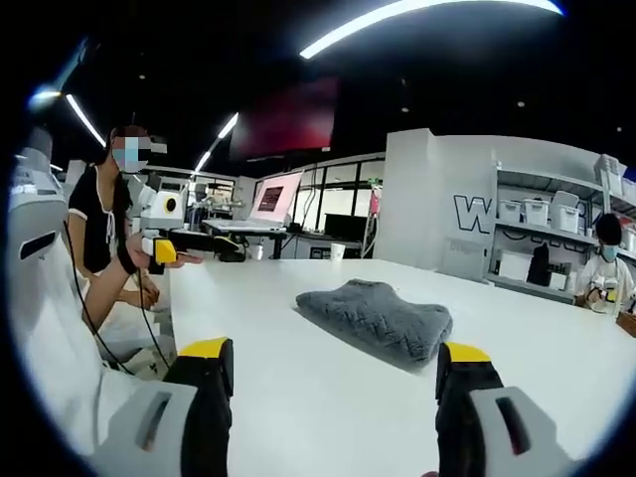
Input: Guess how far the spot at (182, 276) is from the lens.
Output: 42.6cm.
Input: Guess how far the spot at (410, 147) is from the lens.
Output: 260.9cm.
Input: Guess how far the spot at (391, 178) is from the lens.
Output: 284.2cm.
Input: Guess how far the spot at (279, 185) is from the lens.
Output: 86.8cm.
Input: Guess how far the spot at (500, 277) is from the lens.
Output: 155.1cm.
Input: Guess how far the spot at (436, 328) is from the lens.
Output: 24.7cm.
